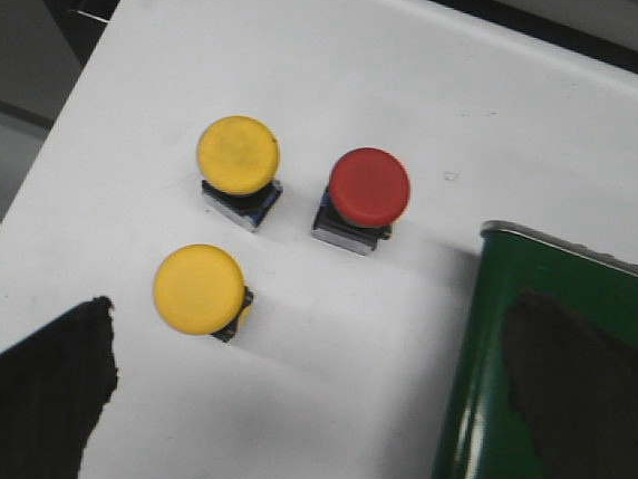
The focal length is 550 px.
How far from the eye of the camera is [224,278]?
0.234m

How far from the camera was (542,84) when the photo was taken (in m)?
0.356

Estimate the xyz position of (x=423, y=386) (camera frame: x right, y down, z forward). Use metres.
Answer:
(0.057, 0.080, 0.306)

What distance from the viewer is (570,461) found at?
8.2cm

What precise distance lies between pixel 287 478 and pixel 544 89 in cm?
28.1

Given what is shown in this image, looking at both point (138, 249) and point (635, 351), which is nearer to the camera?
point (635, 351)

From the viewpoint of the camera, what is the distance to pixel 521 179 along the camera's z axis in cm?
34.0

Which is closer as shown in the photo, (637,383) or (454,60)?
(637,383)

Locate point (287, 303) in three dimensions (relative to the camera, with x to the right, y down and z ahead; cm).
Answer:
(-1.8, 3.6, 31.0)

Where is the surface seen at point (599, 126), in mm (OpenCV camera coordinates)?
(180, -73, 353)

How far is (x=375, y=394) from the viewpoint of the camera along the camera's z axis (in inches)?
11.92

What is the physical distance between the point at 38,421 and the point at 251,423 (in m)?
0.229

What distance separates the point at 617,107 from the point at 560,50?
0.172 feet

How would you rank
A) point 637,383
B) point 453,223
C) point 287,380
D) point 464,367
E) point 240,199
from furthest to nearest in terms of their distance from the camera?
point 453,223 > point 287,380 > point 240,199 > point 464,367 > point 637,383

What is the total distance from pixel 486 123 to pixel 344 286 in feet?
0.459

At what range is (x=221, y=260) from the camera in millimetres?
236

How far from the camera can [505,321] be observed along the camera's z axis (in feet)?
0.346

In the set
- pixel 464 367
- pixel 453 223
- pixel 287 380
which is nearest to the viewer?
pixel 464 367

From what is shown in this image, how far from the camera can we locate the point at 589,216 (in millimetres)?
338

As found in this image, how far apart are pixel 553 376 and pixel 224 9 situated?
12.76 inches

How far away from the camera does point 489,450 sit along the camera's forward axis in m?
0.233

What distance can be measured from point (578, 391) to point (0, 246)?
305mm

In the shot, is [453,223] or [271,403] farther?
[453,223]
